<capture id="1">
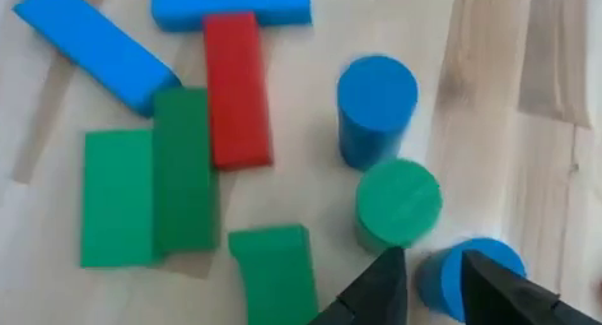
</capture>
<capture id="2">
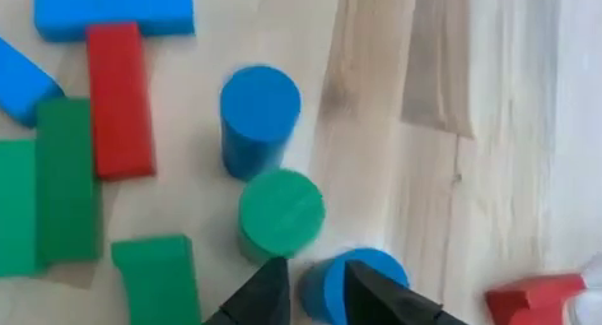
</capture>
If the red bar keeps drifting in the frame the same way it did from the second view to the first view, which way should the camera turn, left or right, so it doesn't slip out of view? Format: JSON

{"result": "right"}

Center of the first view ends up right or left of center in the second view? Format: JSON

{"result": "left"}

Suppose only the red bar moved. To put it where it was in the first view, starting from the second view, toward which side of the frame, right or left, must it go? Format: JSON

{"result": "right"}

